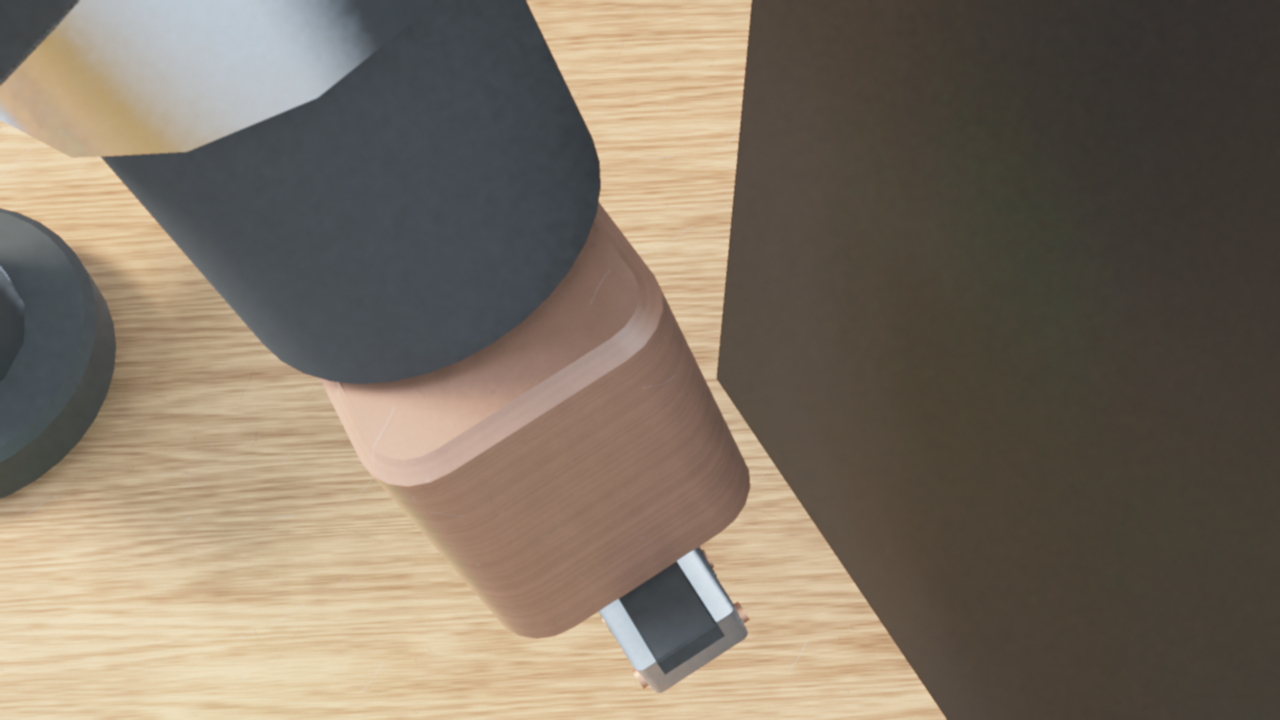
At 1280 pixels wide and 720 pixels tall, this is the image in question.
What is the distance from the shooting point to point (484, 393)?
24.1 centimetres

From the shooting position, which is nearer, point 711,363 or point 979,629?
point 979,629

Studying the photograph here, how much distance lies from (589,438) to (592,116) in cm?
51.0

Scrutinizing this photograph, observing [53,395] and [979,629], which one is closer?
[979,629]

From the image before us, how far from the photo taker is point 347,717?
0.613 metres

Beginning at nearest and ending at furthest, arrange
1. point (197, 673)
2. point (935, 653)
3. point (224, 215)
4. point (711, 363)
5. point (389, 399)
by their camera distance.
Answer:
1. point (224, 215)
2. point (389, 399)
3. point (935, 653)
4. point (197, 673)
5. point (711, 363)

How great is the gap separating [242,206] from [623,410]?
0.070 m

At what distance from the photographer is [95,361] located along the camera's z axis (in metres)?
0.656

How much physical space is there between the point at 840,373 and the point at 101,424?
0.388 m

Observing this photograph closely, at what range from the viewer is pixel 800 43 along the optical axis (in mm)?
335

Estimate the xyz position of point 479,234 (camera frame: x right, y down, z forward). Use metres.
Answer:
(-0.024, -0.019, 0.227)

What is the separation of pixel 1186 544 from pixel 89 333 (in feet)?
1.636

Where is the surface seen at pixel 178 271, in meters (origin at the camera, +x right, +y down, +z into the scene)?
(-0.211, -0.040, 0.704)

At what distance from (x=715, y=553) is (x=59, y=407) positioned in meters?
0.279

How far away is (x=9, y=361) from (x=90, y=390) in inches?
1.35

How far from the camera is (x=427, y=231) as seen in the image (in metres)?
0.221

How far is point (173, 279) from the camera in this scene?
0.702 m

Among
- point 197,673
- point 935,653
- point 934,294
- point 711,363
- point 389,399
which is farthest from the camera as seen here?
point 711,363

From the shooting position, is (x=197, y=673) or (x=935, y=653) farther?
(x=197, y=673)

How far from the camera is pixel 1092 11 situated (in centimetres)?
23.4

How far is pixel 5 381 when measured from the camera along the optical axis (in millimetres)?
641

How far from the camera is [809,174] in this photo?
1.197ft

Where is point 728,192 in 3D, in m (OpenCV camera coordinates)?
(0.041, -0.078, 0.722)
